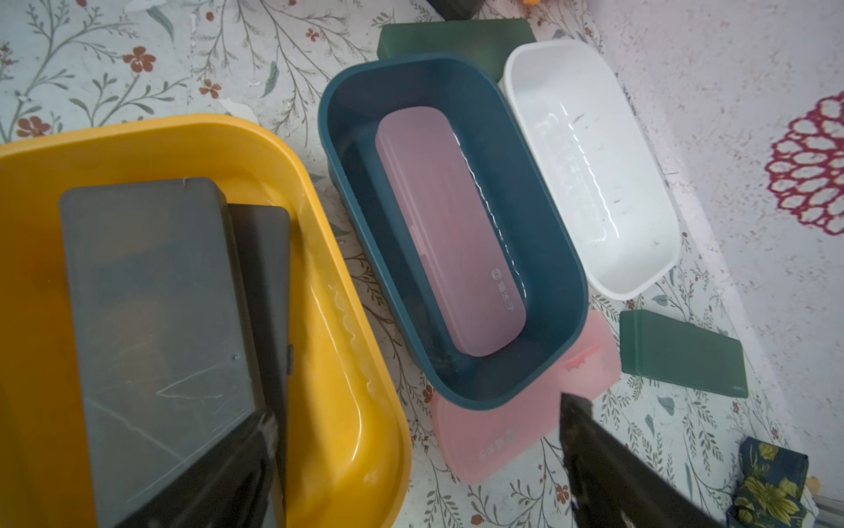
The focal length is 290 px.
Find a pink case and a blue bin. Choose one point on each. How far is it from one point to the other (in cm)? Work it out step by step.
Pink case: pixel (432, 180), depth ≈ 26.6 cm
Blue bin: pixel (443, 81), depth ≈ 26.5 cm
Difference across the image ≈ 8.3 cm
Depth difference = 26.6 - 26.5 = 0.1 cm
Distance = sqrt(difference across the image^2 + depth difference^2) = sqrt(8.3^2 + 0.1^2) = 8.3 cm
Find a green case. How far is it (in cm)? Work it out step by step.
Pixel: (675, 353)
Edges: (677, 384), (691, 323)
Apparent span = sqrt((691 - 677)^2 + (384 - 323)^2) = 63 px
Physical span ≈ 7.3 cm
Depth = focal length * physical span / apparent span = 290 * 7.3 / 63 = 33.6 cm
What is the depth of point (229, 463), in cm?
7.4
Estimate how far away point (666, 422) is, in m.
0.351
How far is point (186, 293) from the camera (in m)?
0.156
